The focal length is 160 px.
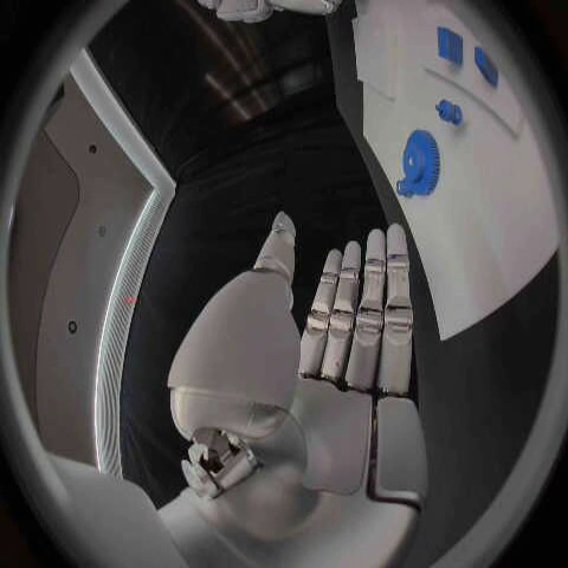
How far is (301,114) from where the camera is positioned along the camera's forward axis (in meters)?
1.01

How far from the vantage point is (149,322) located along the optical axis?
0.96 m

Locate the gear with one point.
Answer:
[417,160]

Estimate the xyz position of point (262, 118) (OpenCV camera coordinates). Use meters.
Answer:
(-0.202, -1.116, 1.071)

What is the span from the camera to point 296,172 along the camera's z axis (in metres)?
0.94

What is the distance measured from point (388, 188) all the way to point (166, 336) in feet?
4.01

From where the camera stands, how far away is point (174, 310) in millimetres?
901

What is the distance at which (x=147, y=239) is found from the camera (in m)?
1.29

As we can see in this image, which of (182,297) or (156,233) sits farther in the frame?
(156,233)

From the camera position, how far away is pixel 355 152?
843 millimetres

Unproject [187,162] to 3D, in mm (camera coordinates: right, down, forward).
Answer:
(-1096, -1085, 1395)

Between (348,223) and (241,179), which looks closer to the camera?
(348,223)

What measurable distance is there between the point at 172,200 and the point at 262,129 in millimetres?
1241

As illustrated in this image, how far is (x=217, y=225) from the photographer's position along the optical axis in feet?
3.34

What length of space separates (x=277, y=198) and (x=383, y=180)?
0.75 metres

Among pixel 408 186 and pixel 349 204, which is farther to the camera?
pixel 349 204

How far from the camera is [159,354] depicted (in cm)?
83.2

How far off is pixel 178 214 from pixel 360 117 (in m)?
1.65
